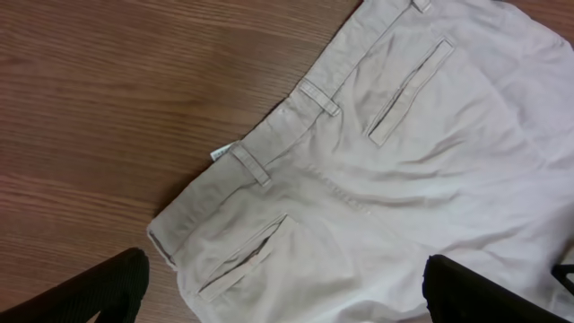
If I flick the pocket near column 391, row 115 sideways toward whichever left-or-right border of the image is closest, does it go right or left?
right
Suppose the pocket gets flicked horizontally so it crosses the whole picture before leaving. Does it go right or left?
left
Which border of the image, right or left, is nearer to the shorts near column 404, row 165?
right
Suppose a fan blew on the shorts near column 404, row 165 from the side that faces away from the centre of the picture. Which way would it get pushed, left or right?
left
